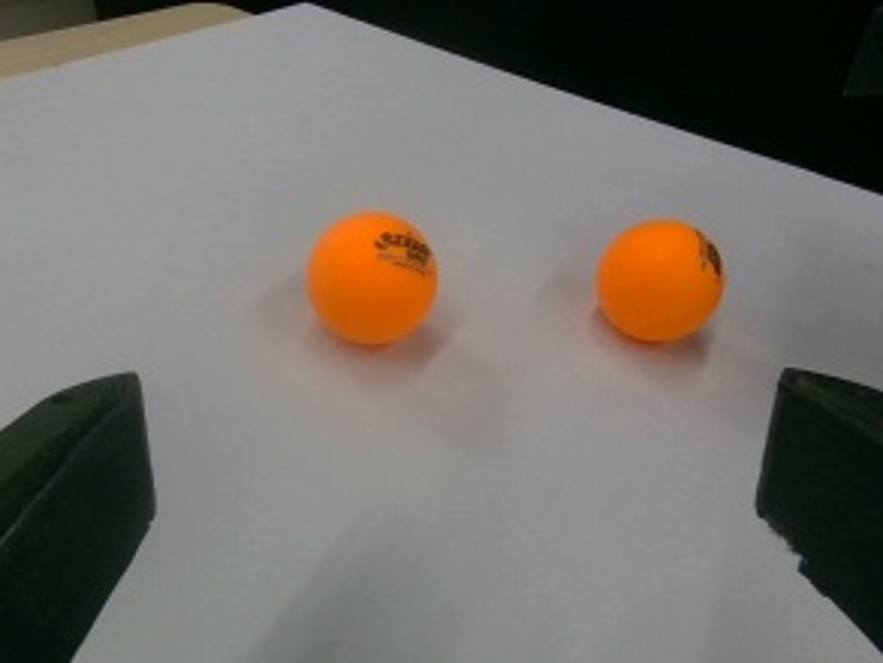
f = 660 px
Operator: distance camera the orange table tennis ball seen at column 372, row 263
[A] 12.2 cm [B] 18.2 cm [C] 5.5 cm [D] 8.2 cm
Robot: [B]
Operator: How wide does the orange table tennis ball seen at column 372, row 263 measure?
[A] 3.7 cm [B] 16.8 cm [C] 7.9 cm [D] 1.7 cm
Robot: [A]
